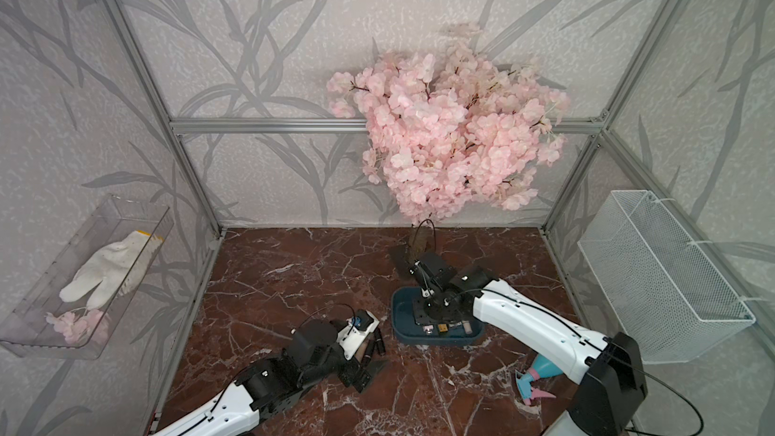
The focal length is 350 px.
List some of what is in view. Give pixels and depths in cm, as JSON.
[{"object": "pink flower sprig on shelf", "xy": [93, 327], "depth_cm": 56.9}, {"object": "white wire mesh basket", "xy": [678, 298], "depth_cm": 61.5}, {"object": "white work glove", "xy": [113, 269], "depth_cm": 68.9}, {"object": "pink cherry blossom tree", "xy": [450, 126], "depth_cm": 61.0}]
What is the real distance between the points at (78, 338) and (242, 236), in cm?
65.4
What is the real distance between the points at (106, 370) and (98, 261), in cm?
25.2
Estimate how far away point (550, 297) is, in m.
1.053
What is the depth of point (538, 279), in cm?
109.5
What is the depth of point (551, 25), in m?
0.801
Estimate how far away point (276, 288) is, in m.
1.071
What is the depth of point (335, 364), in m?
0.633
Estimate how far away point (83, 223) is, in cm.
69.4
